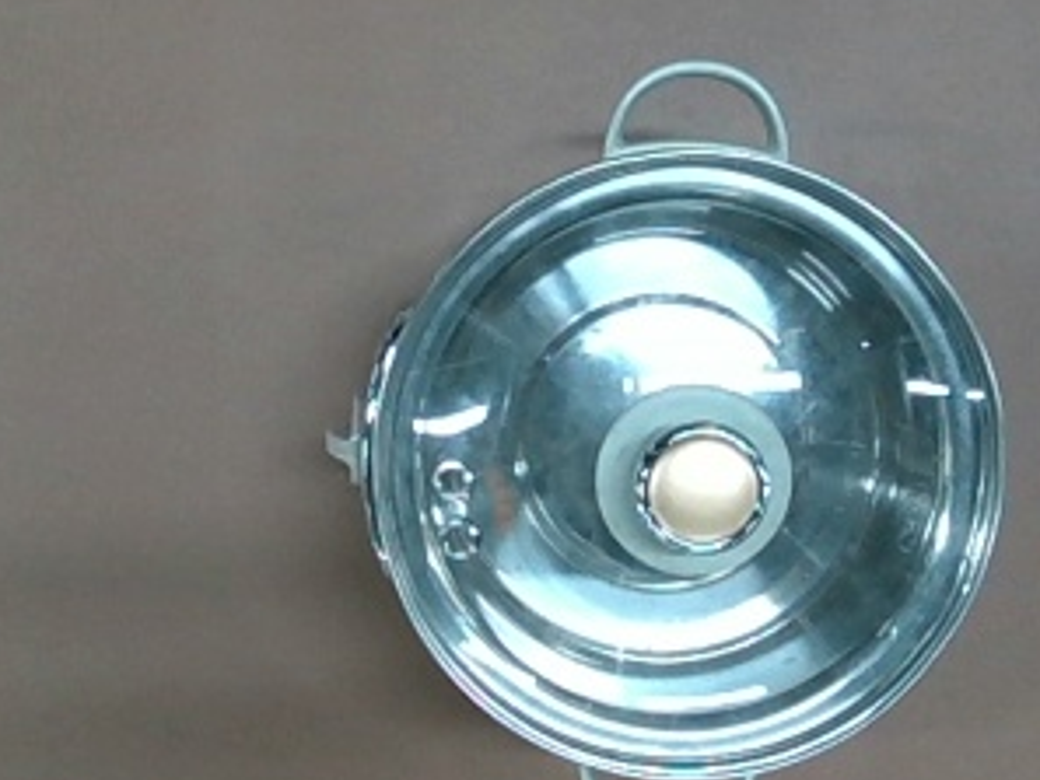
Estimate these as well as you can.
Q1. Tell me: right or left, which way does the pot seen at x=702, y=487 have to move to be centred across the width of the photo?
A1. left

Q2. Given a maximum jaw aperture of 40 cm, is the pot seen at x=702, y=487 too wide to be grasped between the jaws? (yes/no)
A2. no

